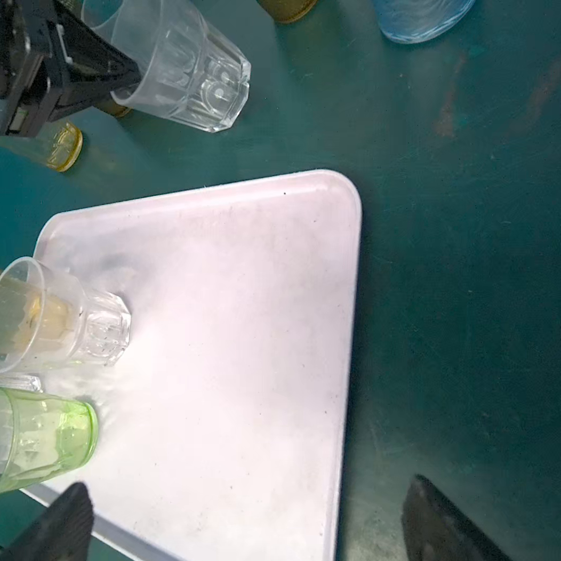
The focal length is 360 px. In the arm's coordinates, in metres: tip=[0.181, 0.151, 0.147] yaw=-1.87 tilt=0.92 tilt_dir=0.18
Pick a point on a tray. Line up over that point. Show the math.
Tray: at (209, 474)
Going straight down, the gripper lands at: (360, 453)
Error right in the image ≈ -0.107 m
Error up in the image ≈ -0.017 m
Image right, in the arm's axes = (cos(yaw), sin(yaw)) = (cos(-1.87), sin(-1.87)) = (-0.295, -0.956)
Image up, in the arm's axes = (-sin(yaw), cos(yaw)) = (0.956, -0.295)
Move = error right × image right + error up × image up = -0.107 × (-0.295, -0.956) + (-0.017) × (0.956, -0.295) = (0.015, 0.107) m
Target = tip + move = (0.181, 0.151) + (0.015, 0.107) = (0.196, 0.258) m
Length of the move = √(0.015² + 0.107²) = 0.108 m
Lined up before moving (within 0.02 m)? 0.108 ≥ 0.02, so no
